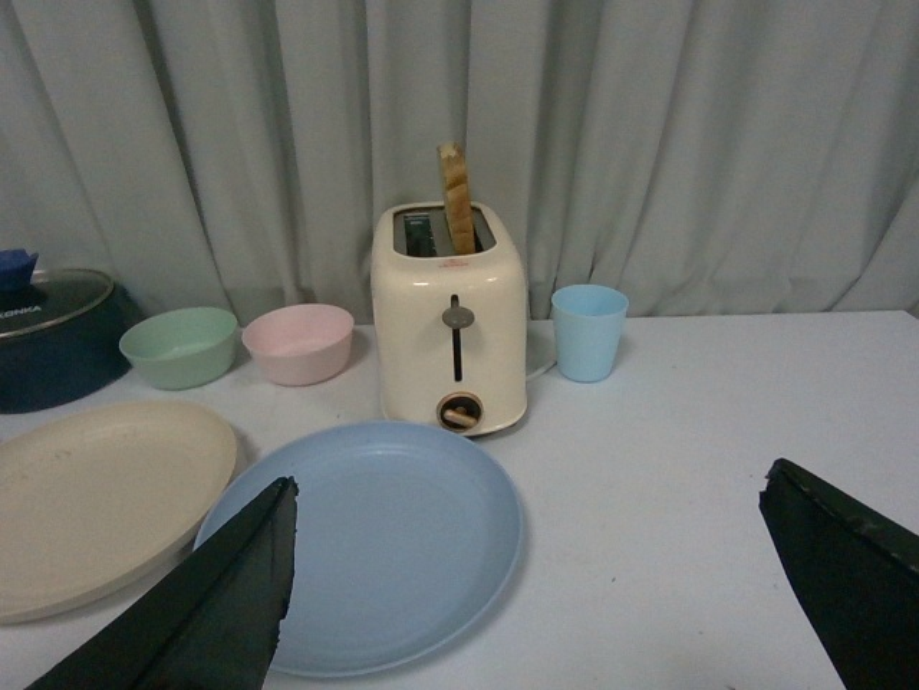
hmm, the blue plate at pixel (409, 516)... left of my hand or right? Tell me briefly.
Left.
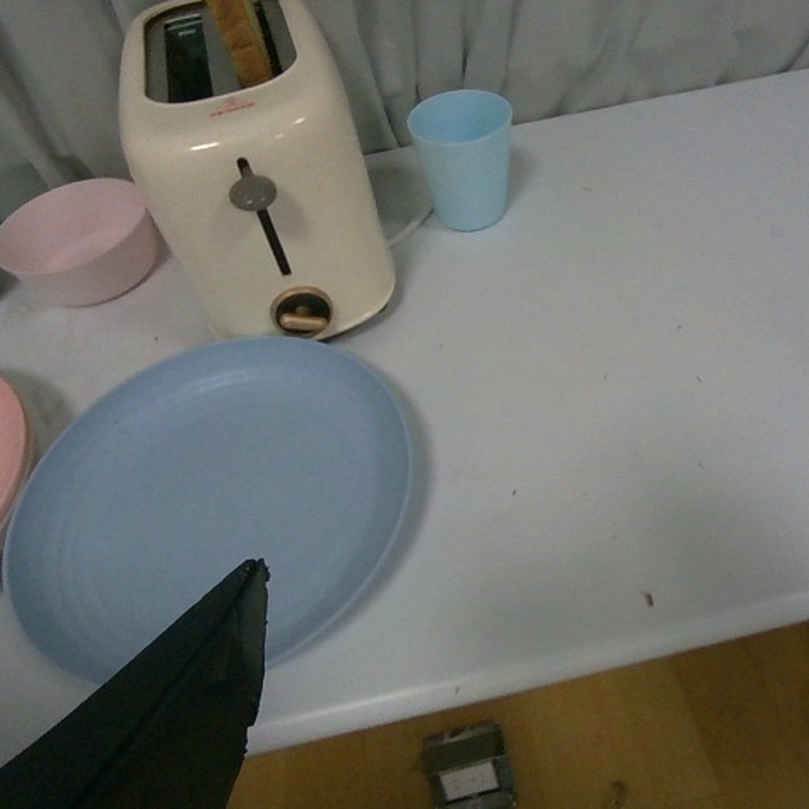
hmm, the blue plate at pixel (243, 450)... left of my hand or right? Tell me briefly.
Left.
